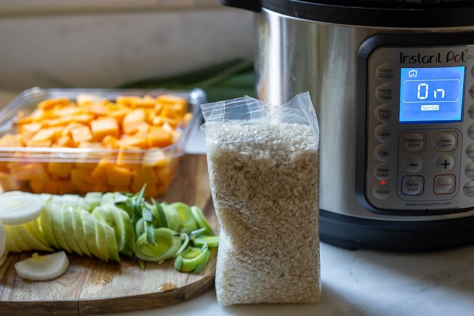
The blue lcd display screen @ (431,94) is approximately 49 millimeters in width.
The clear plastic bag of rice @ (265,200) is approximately 76 millimeters in width.
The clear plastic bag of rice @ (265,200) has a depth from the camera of 679 millimeters.
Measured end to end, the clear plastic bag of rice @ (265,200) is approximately 147 millimeters.
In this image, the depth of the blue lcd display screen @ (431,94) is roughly 706 millimeters.
